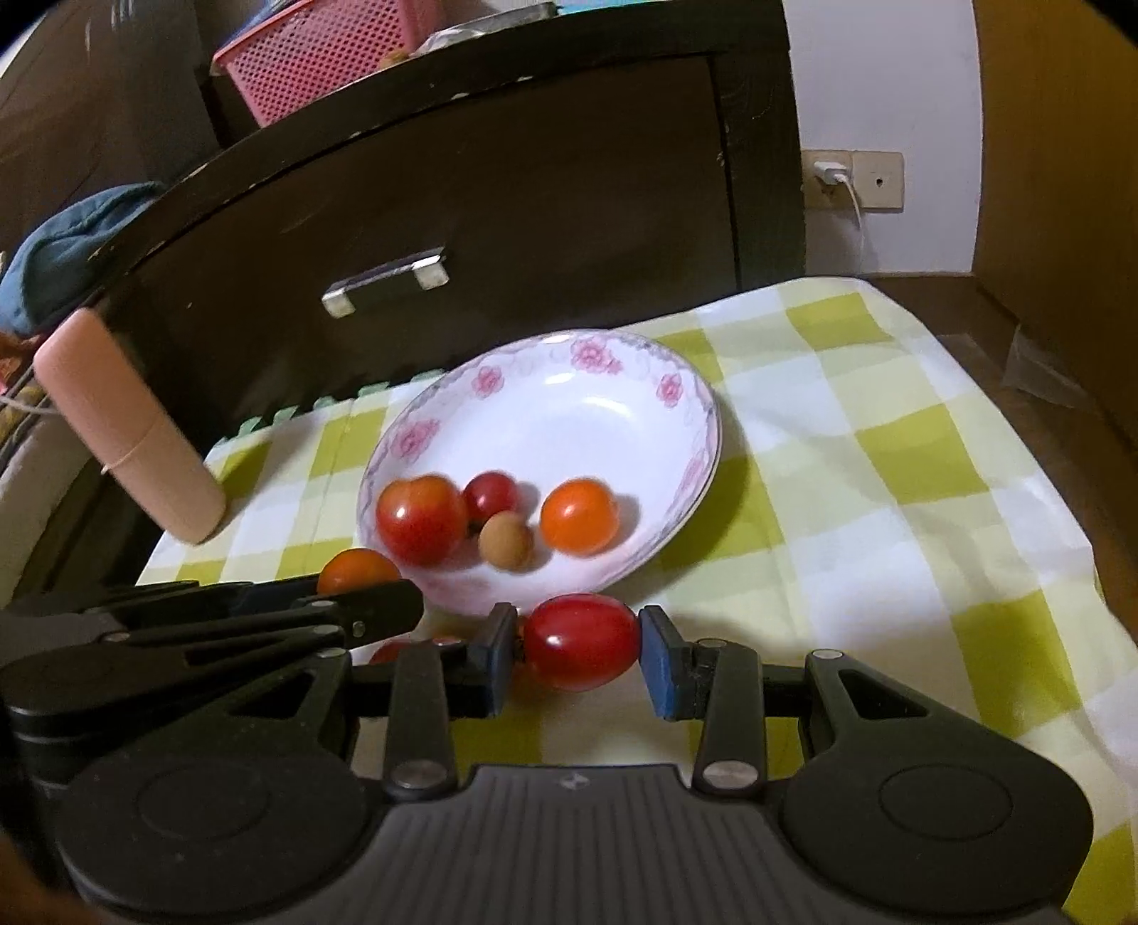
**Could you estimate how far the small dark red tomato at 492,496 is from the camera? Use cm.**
24.5 centimeters.

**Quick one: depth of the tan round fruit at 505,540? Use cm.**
22.7 centimeters.

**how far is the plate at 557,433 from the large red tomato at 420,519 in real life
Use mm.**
101 millimeters.

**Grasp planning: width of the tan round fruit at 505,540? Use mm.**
25 millimeters.

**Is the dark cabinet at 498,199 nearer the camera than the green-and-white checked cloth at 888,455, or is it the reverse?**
The green-and-white checked cloth.

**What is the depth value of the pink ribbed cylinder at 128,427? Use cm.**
24.8 centimeters.

